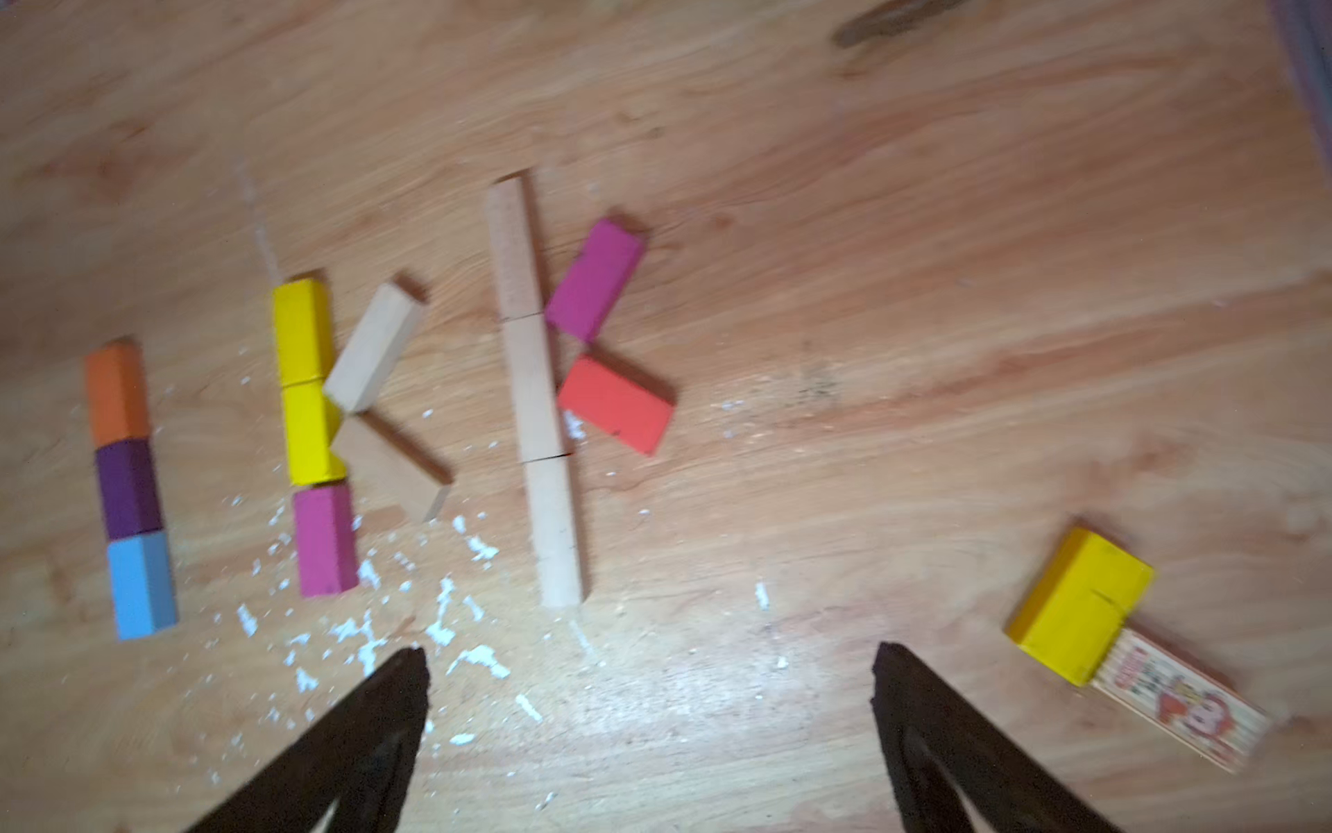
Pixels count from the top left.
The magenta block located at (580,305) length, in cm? Roughly 6.1 centimeters.
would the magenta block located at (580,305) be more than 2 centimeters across Yes.
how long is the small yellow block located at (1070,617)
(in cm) Roughly 5.9 centimeters.
